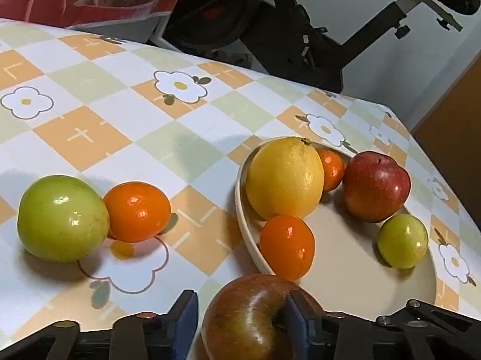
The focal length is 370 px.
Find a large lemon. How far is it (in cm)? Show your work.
Pixel: (285, 179)
Opposite edges: (246, 179), (323, 176)
Size in pixels = √((323 - 246)² + (179 - 176)²) = 77 px
Actual size ≈ 5.3 cm
Distance from the camera = focal length × actual size / size in pixels = 370 × 5.3 / 77 = 25.5 cm
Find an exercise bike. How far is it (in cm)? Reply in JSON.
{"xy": [221, 7], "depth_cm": 116.4}
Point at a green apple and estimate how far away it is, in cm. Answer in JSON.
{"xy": [63, 218], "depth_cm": 16.3}
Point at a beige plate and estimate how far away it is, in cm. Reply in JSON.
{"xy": [348, 278], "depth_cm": 27.5}
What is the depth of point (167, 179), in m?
0.262
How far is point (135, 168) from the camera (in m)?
0.255
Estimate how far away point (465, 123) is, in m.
0.743
